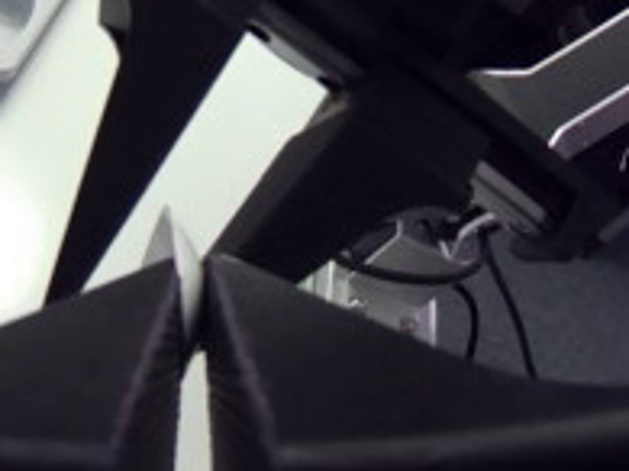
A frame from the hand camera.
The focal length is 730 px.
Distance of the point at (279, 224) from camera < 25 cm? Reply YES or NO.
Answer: YES
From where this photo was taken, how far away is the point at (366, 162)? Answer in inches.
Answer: About 5.5 in.
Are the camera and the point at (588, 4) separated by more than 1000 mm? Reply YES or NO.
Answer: YES
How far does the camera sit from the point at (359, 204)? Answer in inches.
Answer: That's 5.6 in.
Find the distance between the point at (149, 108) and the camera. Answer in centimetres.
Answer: Roughly 13.1 cm.
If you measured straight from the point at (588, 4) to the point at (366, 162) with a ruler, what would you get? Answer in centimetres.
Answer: Best guess: 190.7 cm.
